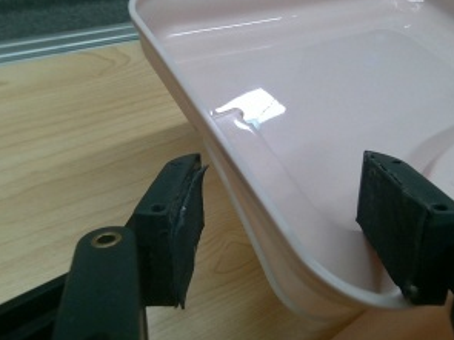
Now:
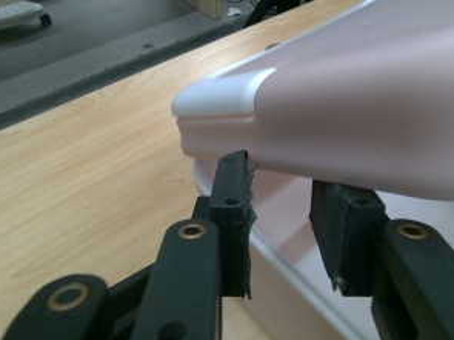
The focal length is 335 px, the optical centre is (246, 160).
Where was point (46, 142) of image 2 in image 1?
[43, 115]
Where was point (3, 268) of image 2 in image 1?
out of view
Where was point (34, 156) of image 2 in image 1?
[18, 137]
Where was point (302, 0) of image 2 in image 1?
out of view
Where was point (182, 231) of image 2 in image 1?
on the gripper
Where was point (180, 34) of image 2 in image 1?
out of view
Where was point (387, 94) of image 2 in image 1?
out of view
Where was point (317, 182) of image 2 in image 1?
on the gripper
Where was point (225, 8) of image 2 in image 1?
out of view
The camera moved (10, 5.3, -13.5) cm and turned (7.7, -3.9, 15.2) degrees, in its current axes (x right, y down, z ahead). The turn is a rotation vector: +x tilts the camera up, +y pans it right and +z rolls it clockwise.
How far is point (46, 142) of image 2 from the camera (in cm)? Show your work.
Match in image 1: (43, 115)
Lens distortion: small
Corrected for the turn = (43, 115) rotated by (-7.7, 3.9, -15.2) degrees = (74, 210)
Shift in y = 210 - 142 = 68 px
Pixels from centre = 210 - 160 = 50 px
Depth = (focal length * move down - pixels from centre * move ahead) / shift = (335 * 5.3 - 50 * (-13.5)) / 68 = (1775.5 - (-675)) / 68 = 2450.5 / 68 = 36.0 cm
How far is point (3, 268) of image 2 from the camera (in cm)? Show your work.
Match in image 1: out of view, so can't triangulate
Depth by eye ≈ 26.7 cm
